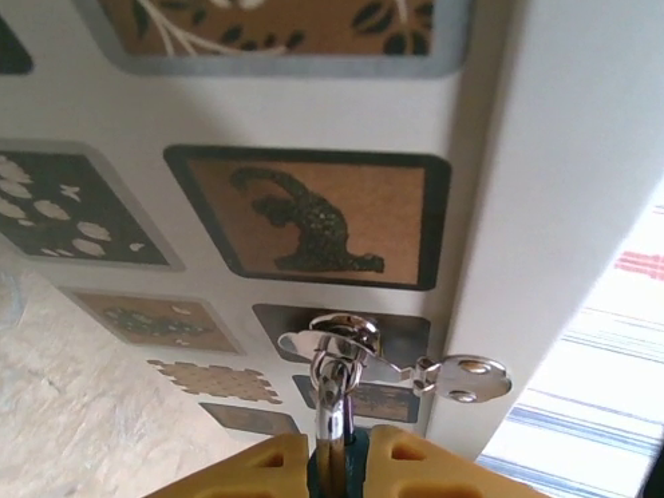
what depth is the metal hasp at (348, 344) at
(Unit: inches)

I'd say 3.3 inches.

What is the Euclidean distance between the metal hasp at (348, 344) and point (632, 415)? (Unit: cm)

That's roughly 70.0 centimeters.

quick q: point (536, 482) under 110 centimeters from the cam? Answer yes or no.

yes

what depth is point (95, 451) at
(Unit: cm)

Close to 15.8 centimeters.

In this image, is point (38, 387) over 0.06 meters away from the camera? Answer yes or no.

yes

